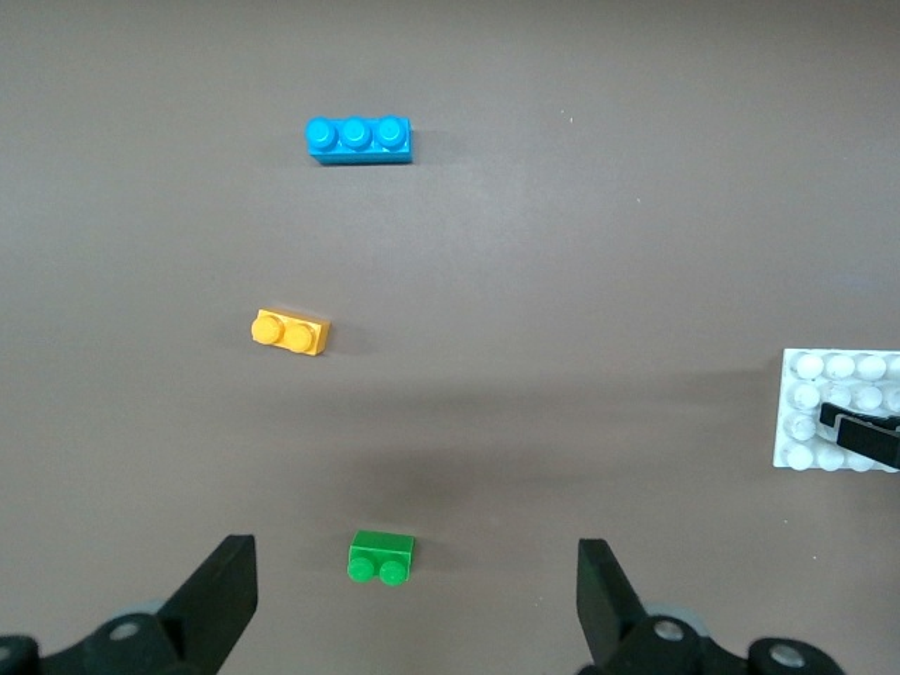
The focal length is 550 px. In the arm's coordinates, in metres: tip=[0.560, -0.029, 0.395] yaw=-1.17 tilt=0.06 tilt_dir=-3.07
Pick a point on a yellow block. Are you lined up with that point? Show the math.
Yellow block: at (291, 331)
Spot straight below the gripper: (452, 347)
Offset right in the picture ≈ -0.150 m
Offset up in the picture ≈ 0.026 m
Picture right, in the arm's axes = (cos(yaw), sin(yaw)) = (cos(-1.17), sin(-1.17)) = (0.390, -0.921)
Picture up, in the arm's axes = (-sin(yaw), cos(yaw)) = (0.921, 0.390)
Move = offset right · picture right + offset up · picture up = -0.150 · (0.390, -0.921) + 0.026 · (0.921, 0.390) = (-0.035, 0.148) m
Target = tip + move = (0.560, -0.029) + (-0.035, 0.148) = (0.525, 0.119) m
Length of the move = √((-0.035)² + 0.148²) = 0.152 m
Lined up (within 0.02 m)? 0.152 ≥ 0.02, so no
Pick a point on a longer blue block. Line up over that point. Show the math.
Longer blue block: at (362, 139)
Spot straight below the gripper: (452, 347)
Offset right in the picture ≈ -0.076 m
Offset up in the picture ≈ 0.197 m
Picture right, in the arm's axes = (cos(yaw), sin(yaw)) = (cos(-1.17), sin(-1.17)) = (0.390, -0.921)
Picture up, in the arm's axes = (-sin(yaw), cos(yaw)) = (0.921, 0.390)
Move = offset right · picture right + offset up · picture up = -0.076 · (0.390, -0.921) + 0.197 · (0.921, 0.390) = (0.152, 0.147) m
Target = tip + move = (0.560, -0.029) + (0.152, 0.147) = (0.712, 0.118) m
Length of the move = √(0.152² + 0.147²) = 0.211 m
Lined up before moving (within 0.02 m)? 0.211 ≥ 0.02, so no
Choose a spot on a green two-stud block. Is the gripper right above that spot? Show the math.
Green two-stud block: at (383, 556)
Spot straight below the gripper: (452, 347)
Offset right in the picture ≈ -0.072 m
Offset up in the picture ≈ -0.204 m
Picture right, in the arm's axes = (cos(yaw), sin(yaw)) = (cos(-1.17), sin(-1.17)) = (0.390, -0.921)
Picture up, in the arm's axes = (-sin(yaw), cos(yaw)) = (0.921, 0.390)
Move = offset right · picture right + offset up · picture up = -0.072 · (0.390, -0.921) + (-0.204) · (0.921, 0.390) = (-0.216, -0.013) m
Target = tip + move = (0.560, -0.029) + (-0.216, -0.013) = (0.344, -0.042) m
Length of the move = √((-0.216)² + (-0.013)²) = 0.216 m
Lined up (within 0.02 m)? 0.216 ≥ 0.02, so no
